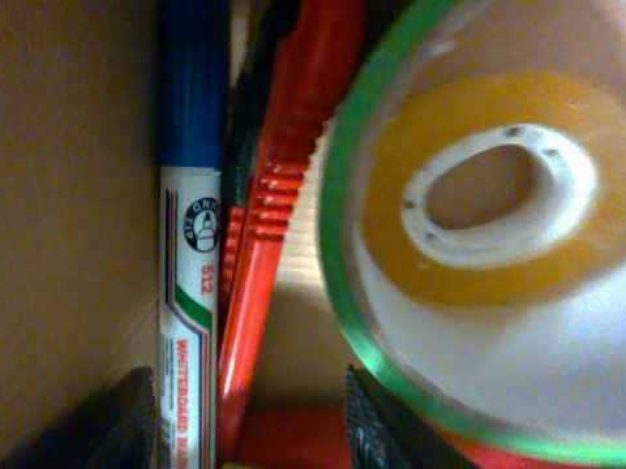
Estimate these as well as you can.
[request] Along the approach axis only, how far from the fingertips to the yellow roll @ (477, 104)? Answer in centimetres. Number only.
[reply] 3.4
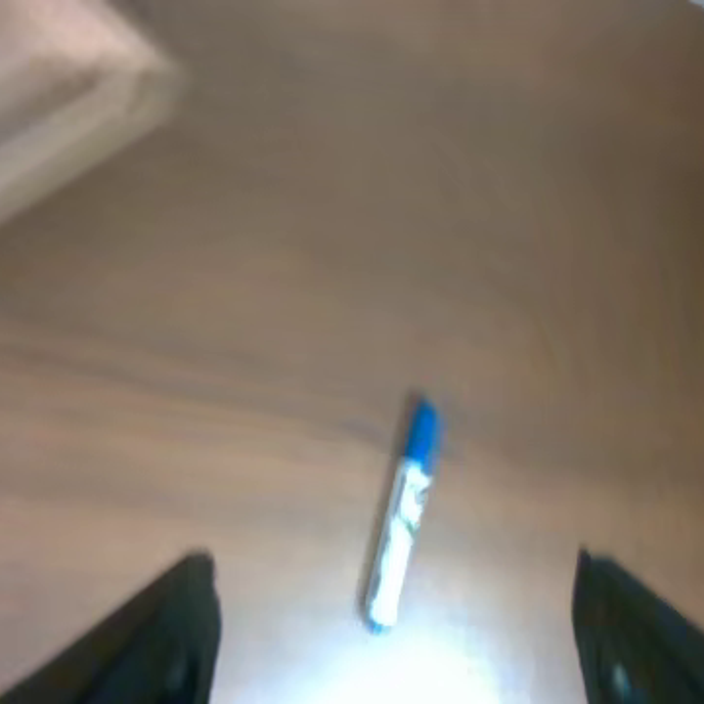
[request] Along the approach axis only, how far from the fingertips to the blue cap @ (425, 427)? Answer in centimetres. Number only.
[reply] 27.4
